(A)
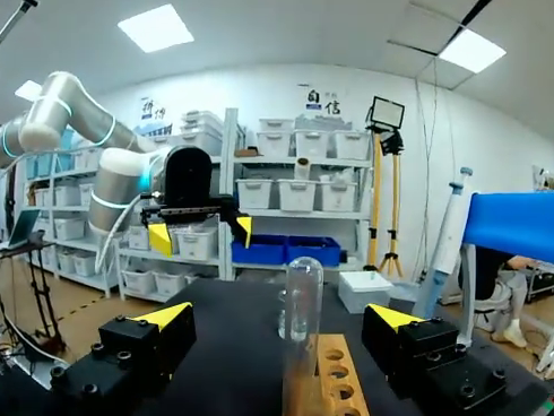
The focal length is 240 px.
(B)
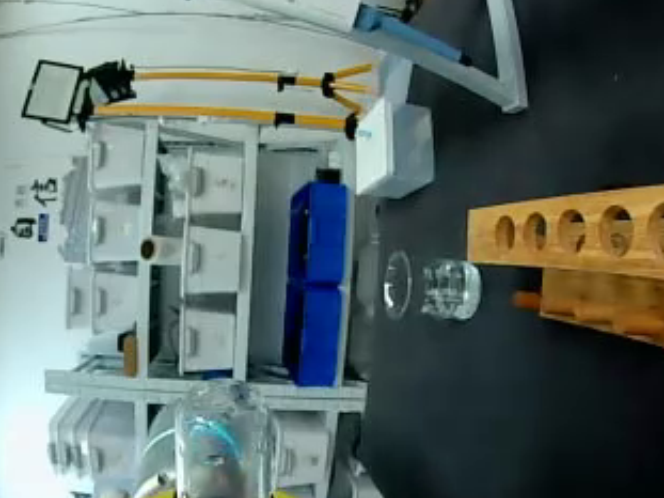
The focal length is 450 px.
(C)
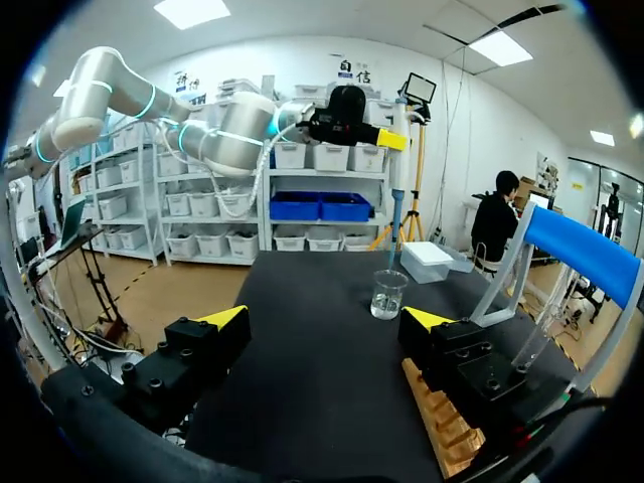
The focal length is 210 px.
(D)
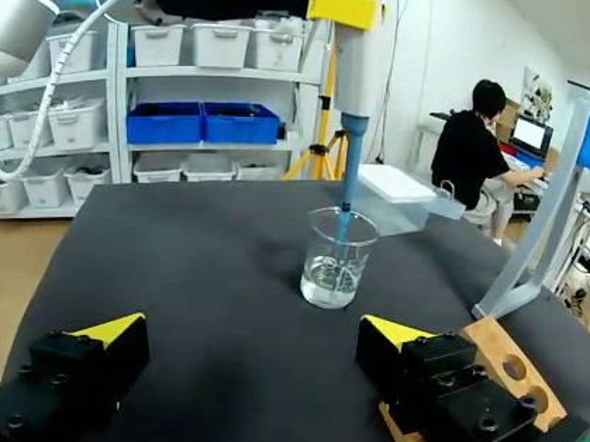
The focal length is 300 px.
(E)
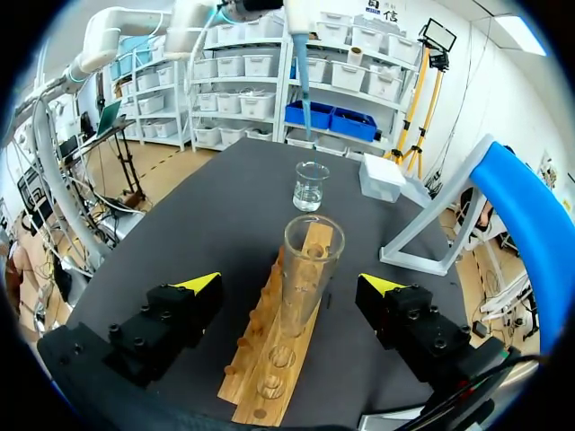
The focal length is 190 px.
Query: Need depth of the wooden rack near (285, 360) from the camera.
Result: 16.7 centimetres
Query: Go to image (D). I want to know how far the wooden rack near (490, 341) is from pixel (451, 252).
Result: 28.5 centimetres
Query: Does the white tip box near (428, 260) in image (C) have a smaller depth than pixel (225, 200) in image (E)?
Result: no
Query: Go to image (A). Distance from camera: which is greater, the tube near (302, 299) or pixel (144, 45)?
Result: pixel (144, 45)
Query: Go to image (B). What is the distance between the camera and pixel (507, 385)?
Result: 36.3 centimetres
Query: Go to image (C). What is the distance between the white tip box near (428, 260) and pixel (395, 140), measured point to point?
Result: 33.4 centimetres
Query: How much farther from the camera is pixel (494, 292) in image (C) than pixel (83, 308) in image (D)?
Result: 7.8 centimetres
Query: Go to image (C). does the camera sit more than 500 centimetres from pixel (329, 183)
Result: no
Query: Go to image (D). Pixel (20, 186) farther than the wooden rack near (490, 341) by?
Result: 115.0 centimetres
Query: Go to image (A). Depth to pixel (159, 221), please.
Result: 24.8 centimetres
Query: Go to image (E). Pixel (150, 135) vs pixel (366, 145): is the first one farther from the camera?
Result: yes
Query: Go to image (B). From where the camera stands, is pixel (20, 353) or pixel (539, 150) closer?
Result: pixel (539, 150)
